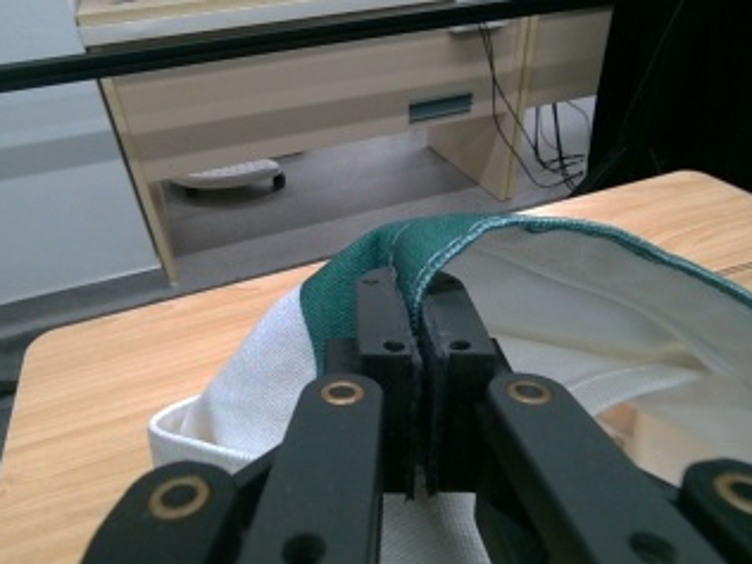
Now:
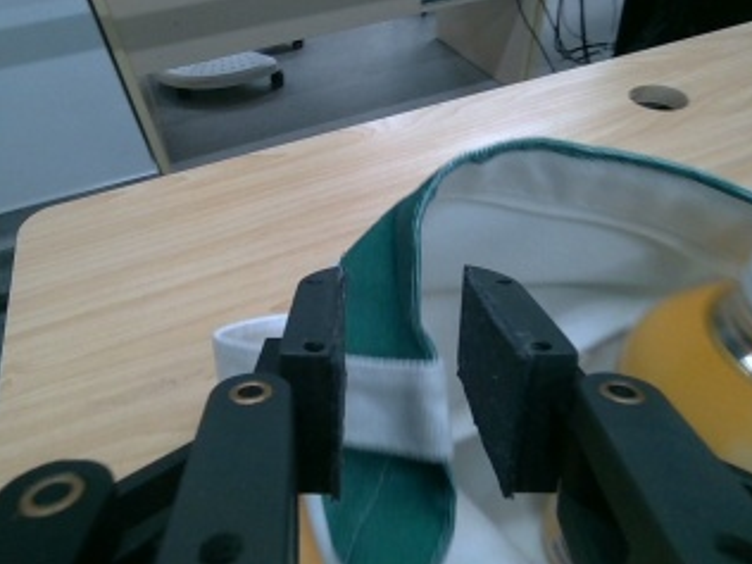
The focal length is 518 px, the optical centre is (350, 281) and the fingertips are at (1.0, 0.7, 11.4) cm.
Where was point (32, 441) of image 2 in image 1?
[16, 548]
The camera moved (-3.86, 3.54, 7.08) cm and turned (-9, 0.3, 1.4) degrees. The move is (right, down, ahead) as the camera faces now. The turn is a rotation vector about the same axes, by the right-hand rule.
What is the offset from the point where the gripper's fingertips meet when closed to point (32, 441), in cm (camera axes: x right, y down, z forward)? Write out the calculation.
Same point in image 1: (16, 548)
Lens distortion: small, but the parallax is too slight for a reliable depth
Estimated depth ≈ 26.5 cm
Right of the camera ≈ -16.5 cm
Down from the camera ≈ 8.3 cm
From the fingertips = (right, down, depth) - fingertips = (-16.5, 8.3, 26.5) - (1.0, 0.7, 11.4) = (-17.5, 7.6, 15.1) cm
Between the fingers? no
